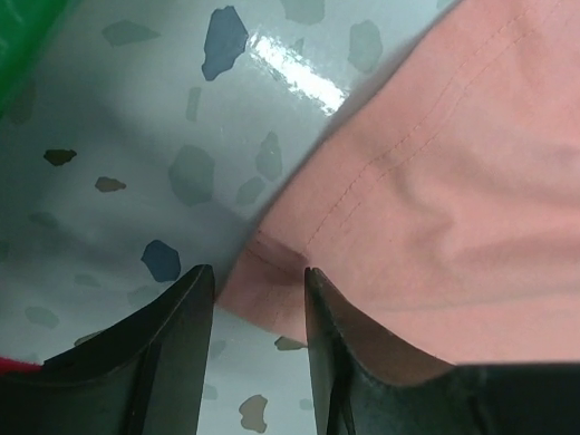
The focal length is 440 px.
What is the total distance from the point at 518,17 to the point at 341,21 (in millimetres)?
62

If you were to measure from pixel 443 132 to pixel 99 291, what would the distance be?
130mm

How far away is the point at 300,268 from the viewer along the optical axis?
0.518 feet

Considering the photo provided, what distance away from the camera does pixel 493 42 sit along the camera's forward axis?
0.477 feet

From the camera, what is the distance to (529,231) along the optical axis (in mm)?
174

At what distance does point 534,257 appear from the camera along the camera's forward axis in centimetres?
17.9

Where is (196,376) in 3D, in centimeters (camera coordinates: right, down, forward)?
(-2.5, 4.3, 11.8)

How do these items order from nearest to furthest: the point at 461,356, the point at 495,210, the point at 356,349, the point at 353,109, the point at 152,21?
the point at 356,349 < the point at 152,21 < the point at 353,109 < the point at 495,210 < the point at 461,356

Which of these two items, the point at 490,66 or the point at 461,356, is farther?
the point at 461,356

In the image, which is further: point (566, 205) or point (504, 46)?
point (566, 205)

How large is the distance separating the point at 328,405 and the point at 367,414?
3.6 centimetres

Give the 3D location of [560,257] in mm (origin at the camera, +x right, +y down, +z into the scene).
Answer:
(113, 16, 182)

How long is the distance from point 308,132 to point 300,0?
4.0cm

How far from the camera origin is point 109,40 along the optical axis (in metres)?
0.12

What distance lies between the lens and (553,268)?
0.602 ft

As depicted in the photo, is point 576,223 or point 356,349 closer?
point 356,349

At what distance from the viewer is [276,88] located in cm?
13.5

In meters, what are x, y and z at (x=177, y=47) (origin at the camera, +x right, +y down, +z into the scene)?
(-0.033, -0.050, 0.126)

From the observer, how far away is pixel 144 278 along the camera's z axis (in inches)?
5.79

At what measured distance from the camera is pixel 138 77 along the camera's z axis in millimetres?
126

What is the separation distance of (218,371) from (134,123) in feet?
0.32

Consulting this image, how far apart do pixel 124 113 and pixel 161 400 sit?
85mm

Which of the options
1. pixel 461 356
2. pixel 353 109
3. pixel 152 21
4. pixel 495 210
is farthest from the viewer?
pixel 461 356
